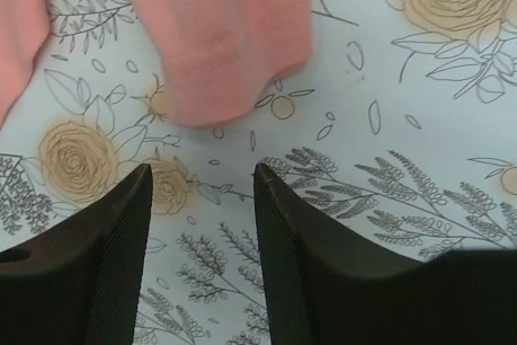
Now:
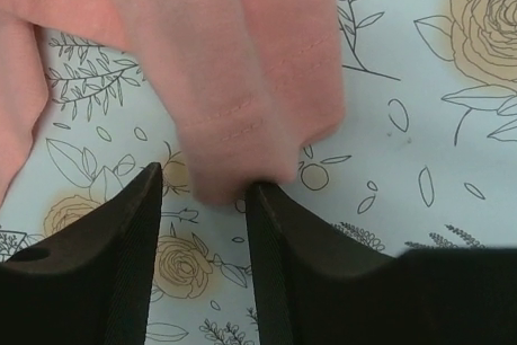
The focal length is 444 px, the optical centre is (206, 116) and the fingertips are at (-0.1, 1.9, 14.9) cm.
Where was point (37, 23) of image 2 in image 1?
out of view
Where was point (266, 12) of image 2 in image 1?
out of view
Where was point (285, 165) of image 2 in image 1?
[258, 97]
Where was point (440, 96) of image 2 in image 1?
[391, 40]
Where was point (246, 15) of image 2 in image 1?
out of view
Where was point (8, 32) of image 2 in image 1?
out of view
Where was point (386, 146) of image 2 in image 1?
[344, 81]
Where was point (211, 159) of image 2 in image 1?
[193, 91]
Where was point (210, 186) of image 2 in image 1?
[190, 115]
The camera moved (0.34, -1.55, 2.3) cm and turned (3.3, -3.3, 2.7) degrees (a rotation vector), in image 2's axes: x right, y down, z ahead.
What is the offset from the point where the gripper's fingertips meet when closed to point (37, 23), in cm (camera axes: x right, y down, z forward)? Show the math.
In image 1: out of view, so can't triangulate
Depth by eye: about 15.6 cm
Right of the camera = (x - centre x) * depth / focal length = (37 - 206) * 15.6 / 444 = -5.9 cm
Down from the camera = (y - centre y) * depth / focal length = (23 - 116) * 15.6 / 444 = -3.3 cm
Offset = (right, down, depth) - fingertips = (-5.9, -3.3, 15.6) - (-0.1, 1.9, 14.9) = (-5.8, -5.2, 0.7) cm
Between the fingers? no
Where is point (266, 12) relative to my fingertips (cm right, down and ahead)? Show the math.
In image 1: out of view, so can't triangulate
Depth by eye: about 13.4 cm
Right of the camera = (x - centre x) * depth / focal length = (266 - 206) * 13.4 / 444 = 1.8 cm
Down from the camera = (y - centre y) * depth / focal length = (12 - 116) * 13.4 / 444 = -3.1 cm
Offset = (right, down, depth) - fingertips = (1.8, -3.1, 13.4) - (-0.1, 1.9, 14.9) = (1.9, -5.0, -1.5) cm
Between the fingers? no
